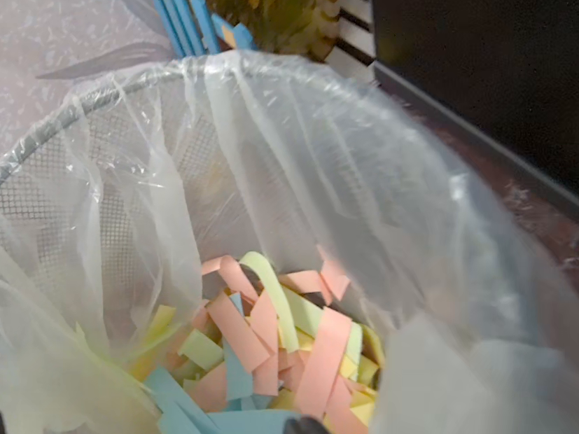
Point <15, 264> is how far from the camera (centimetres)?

20.9 cm from the camera.

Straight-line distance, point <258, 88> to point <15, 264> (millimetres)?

Straight line: 141 mm.

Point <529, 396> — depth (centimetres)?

Around 14.6 cm.

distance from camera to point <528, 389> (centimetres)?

I'd say 14.7 cm.

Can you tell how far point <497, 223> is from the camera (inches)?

It's about 6.6 in away.

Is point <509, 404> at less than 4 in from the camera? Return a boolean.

False

